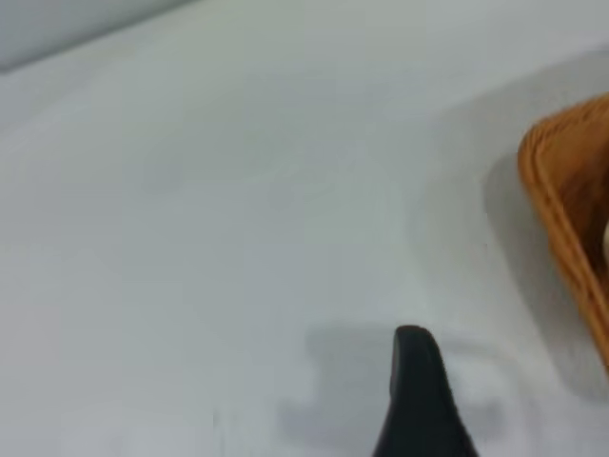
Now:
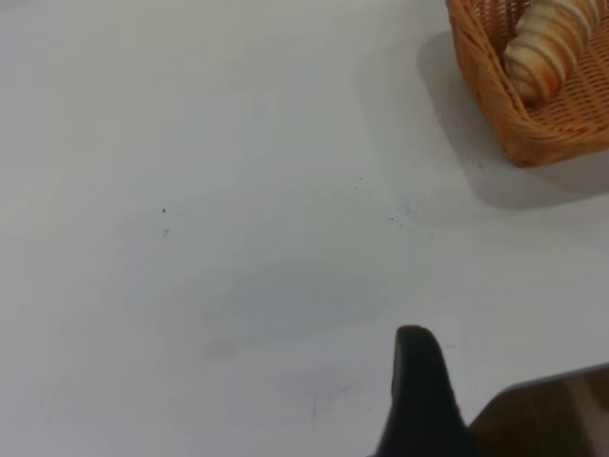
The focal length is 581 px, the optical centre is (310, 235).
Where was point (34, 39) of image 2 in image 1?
[25, 214]
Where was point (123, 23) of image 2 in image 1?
[121, 183]
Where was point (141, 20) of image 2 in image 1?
[142, 177]
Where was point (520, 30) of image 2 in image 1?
out of view
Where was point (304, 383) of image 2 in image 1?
out of view
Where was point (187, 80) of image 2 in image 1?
[208, 261]
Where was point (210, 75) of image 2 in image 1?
[233, 252]
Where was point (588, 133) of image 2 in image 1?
out of view
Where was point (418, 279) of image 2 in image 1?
out of view
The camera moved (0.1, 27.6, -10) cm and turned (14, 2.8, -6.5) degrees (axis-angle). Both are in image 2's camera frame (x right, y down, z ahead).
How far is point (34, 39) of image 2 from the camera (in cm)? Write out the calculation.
Match in image 1: (25, 214)
Lens distortion: small
Without the rotation = (25, 214) rotated by (-14, -2.8, 6.5) degrees = (-19, 323)
Parallax in y = 323 − 39 = 284 px
Pixels from centre = 323 − 235 = 88 px
Depth = (focal length × move down − pixels from centre × move ahead) ÷ parallax = (581 × 27.6 − 88 × (-10)) ÷ 284 = (16035.6 − (-880)) ÷ 284 = 16915.6 ÷ 284 = 59.6 cm
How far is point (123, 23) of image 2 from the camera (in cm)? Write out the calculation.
Match in image 1: (121, 183)
Lens distortion: small
Without the rotation = (121, 183) rotated by (-14, -2.8, 6.5) degrees = (87, 303)
Parallax in y = 303 − 23 = 280 px
Pixels from centre = 303 − 235 = 68 px
Depth = (focal length × move down − pixels from centre × move ahead) ÷ parallax = (581 × 27.6 − 68 × (-10)) ÷ 280 = (16035.6 − (-680)) ÷ 280 = 16715.6 ÷ 280 = 59.7 cm
